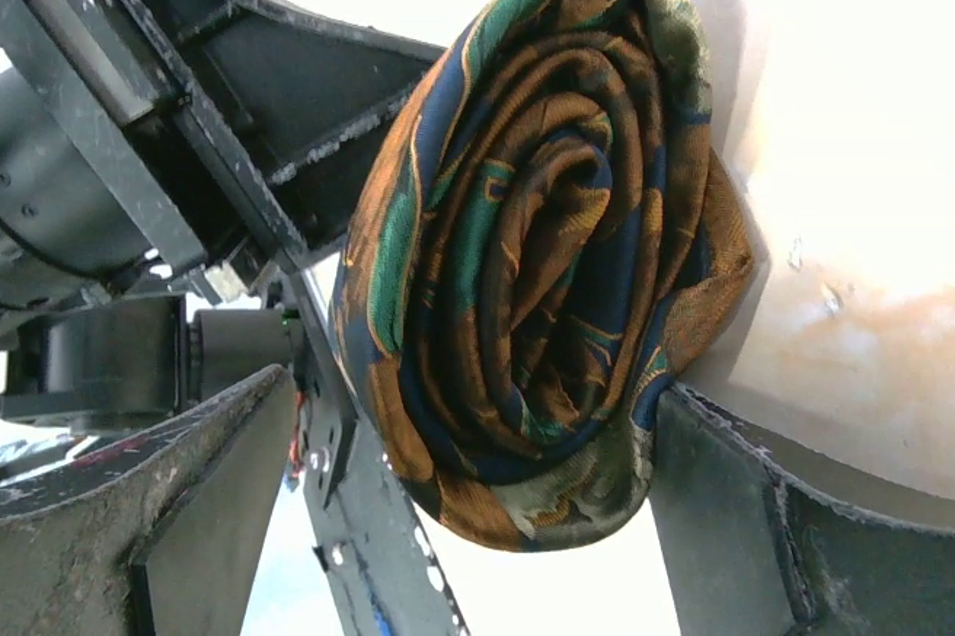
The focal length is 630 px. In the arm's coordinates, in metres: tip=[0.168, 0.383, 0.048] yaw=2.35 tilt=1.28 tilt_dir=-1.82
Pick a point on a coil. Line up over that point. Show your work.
Coil: pixel (532, 245)
Going straight down, the gripper lands at: (589, 375)
Offset right in the image ≈ 0.032 m (measured in the arm's xy plane; from this camera angle, the point appears left of the landing spot)
Offset up in the image ≈ 0.026 m
Image right, in the arm's axes = (cos(yaw), sin(yaw)) = (cos(2.35), sin(2.35)) = (-0.703, 0.711)
Image up, in the arm's axes = (-sin(yaw), cos(yaw)) = (-0.711, -0.703)
Move = offset right × image right + offset up × image up = 0.032 × (-0.703, 0.711) + 0.026 × (-0.711, -0.703) = (-0.041, 0.004) m
New position = tip + move = (0.168, 0.383) + (-0.041, 0.004) = (0.127, 0.387) m
Distance to move = √((-0.041)² + 0.004²) = 0.041 m
Already lined up (within 0.02 m)? 0.041 ≥ 0.02, so no
